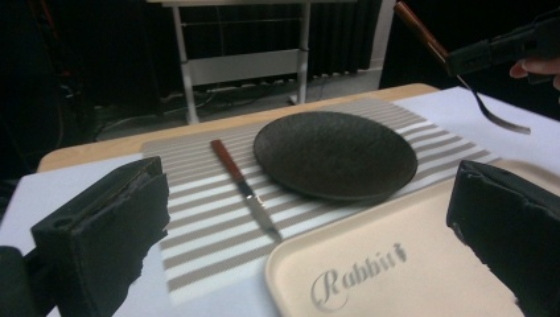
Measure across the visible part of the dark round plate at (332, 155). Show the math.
Actual size ~ 20.2 cm
Endpoints: (253, 147), (416, 164)
Size in the image = sqrt((416 - 253)**2 + (164 - 147)**2) = 164 px
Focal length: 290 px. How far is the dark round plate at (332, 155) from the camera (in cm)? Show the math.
Depth = focal length * actual size / size in the image = 290 * 20.2 / 164 = 35.7 cm
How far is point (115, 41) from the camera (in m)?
1.49
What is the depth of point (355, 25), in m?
2.52
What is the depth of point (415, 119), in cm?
49.6
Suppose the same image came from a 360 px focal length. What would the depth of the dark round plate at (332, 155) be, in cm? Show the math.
Depth = focal length * actual size / size in the image = 360 * 20.2 / 164 = 44.3 cm
